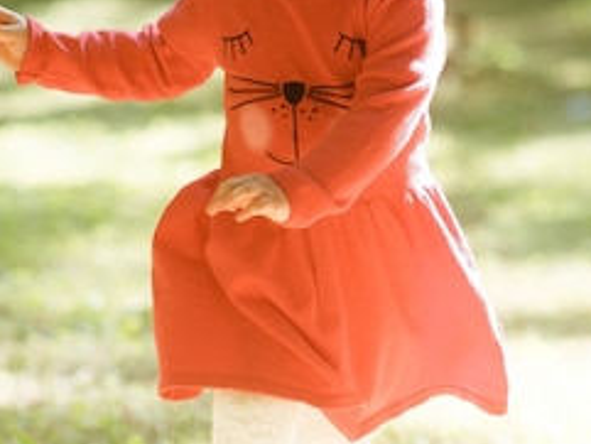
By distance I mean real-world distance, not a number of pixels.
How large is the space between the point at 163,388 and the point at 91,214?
146 inches

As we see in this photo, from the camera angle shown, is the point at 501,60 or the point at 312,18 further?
the point at 501,60

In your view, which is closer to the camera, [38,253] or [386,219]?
[386,219]

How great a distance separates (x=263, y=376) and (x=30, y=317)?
95.7 inches

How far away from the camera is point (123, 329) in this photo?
5018 millimetres

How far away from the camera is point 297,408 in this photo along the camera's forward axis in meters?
3.01

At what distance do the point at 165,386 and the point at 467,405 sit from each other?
1.65 m

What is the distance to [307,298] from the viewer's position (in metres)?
2.86

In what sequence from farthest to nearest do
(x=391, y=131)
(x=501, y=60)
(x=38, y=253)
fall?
(x=501, y=60) → (x=38, y=253) → (x=391, y=131)

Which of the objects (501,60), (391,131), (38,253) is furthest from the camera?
(501,60)

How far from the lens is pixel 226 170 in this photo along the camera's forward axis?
302cm

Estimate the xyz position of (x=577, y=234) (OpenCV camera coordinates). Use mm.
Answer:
(1017, 44, 6340)

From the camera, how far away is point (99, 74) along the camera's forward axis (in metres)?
3.04

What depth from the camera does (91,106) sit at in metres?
9.30

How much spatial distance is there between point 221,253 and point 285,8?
42cm

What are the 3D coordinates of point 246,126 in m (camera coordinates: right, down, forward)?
(-0.08, -0.16, 2.95)

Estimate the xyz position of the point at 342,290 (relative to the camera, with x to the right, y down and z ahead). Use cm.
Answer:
(8, 11, 288)

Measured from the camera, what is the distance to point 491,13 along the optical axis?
45.7 ft

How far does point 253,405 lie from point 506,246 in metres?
3.36

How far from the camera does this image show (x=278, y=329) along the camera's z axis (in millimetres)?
2856

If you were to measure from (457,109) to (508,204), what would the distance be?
8.09 ft

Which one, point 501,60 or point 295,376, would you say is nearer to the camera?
point 295,376

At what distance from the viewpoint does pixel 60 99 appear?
372 inches
